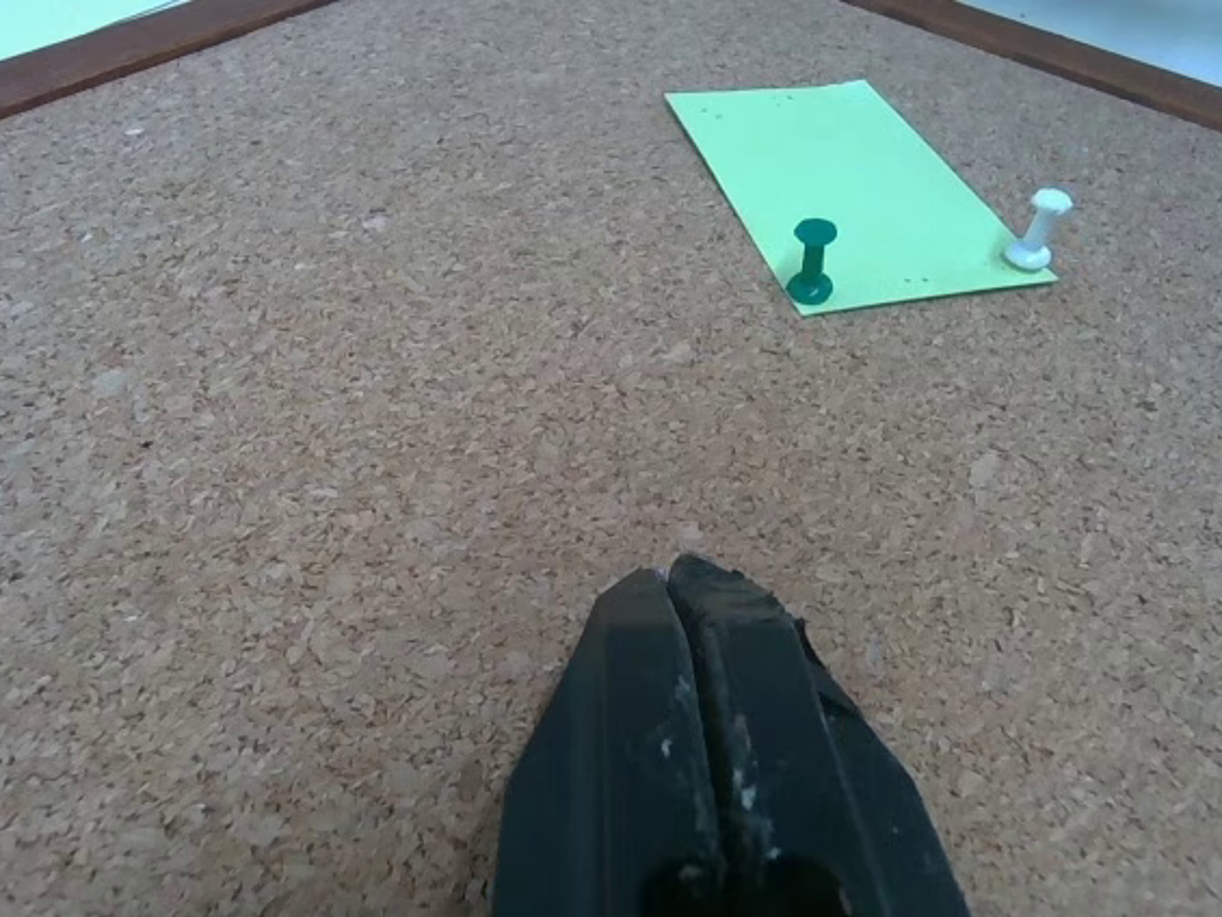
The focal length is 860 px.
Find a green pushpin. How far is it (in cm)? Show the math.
Location: (814, 258)
Edge pixels: (808, 303), (815, 219)
Apparent size = √((815 - 808)² + (303 - 219)²) = 84 px
Real size ≈ 1.4 cm
Depth = focal length · real size / apparent size = 860 · 1.4 / 84 = 14.3 cm
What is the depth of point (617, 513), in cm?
11.5
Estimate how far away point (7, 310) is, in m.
0.132
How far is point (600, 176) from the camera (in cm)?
16.5
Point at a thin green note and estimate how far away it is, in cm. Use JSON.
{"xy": [842, 163], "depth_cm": 17.4}
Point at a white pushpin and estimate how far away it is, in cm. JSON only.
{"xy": [1037, 228], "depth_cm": 15.0}
